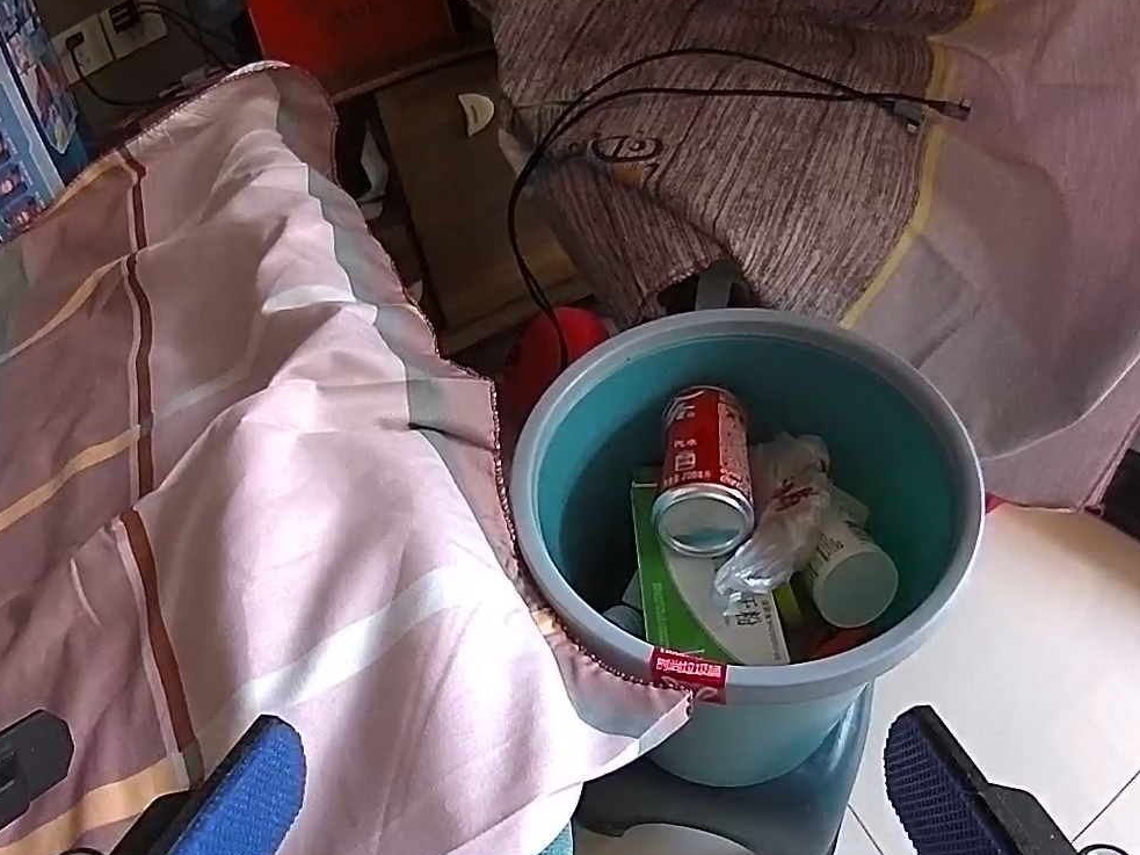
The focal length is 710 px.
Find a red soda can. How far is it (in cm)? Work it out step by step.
Position in the image: (702, 468)
Endpoints: (662, 466), (751, 477)
Apparent span = √((751 − 662)² + (477 − 466)²) = 90 px
Physical span ≈ 4.7 cm
Depth = focal length × physical span / apparent span = 710 × 4.7 / 90 = 37.1 cm
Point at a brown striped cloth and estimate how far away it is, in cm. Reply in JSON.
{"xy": [719, 63], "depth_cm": 46.5}
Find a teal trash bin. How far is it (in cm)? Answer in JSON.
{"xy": [936, 513], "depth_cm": 34.4}
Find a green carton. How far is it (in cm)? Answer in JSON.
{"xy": [674, 587], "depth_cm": 38.4}
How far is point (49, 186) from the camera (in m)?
0.469
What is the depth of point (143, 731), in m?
0.218
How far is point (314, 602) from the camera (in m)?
0.230
